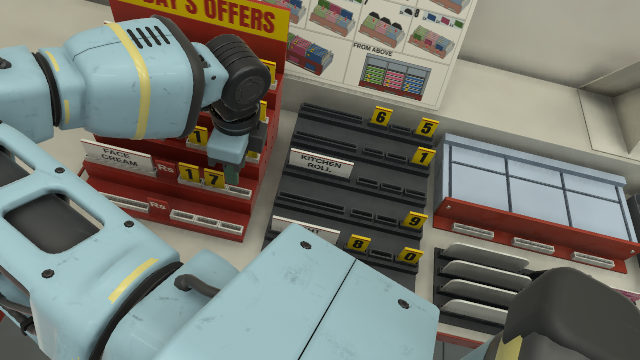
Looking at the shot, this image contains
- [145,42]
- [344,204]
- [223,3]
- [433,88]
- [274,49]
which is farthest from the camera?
[433,88]

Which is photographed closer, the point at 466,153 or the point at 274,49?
the point at 274,49

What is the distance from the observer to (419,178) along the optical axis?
0.861 m

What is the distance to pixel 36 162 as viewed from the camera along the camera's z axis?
0.916ft

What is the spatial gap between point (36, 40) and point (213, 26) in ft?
1.783

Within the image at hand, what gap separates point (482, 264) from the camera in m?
0.802

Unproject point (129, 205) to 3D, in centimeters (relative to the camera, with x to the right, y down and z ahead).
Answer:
(-33.9, 4.5, 75.1)

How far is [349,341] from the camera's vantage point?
0.631ft

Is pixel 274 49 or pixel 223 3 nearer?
pixel 223 3

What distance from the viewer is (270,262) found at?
0.218 m

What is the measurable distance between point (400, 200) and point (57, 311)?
680 millimetres

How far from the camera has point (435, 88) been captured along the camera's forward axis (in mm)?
877

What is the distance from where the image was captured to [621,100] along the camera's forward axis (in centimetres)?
97.7

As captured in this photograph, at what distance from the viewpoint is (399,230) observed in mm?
802

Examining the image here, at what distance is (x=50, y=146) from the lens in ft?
2.707

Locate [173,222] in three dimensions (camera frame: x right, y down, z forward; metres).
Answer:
(-0.263, 0.076, 0.759)

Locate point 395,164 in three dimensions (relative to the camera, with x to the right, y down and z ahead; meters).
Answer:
(0.153, -0.031, 0.854)

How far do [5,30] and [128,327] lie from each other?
1.081m

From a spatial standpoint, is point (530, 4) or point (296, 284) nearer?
point (296, 284)

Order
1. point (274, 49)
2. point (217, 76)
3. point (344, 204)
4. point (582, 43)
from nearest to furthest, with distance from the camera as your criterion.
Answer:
point (217, 76) < point (274, 49) < point (344, 204) < point (582, 43)

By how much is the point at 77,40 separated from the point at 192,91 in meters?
0.110

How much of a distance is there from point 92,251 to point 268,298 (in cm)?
11.9

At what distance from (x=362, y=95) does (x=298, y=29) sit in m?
0.187
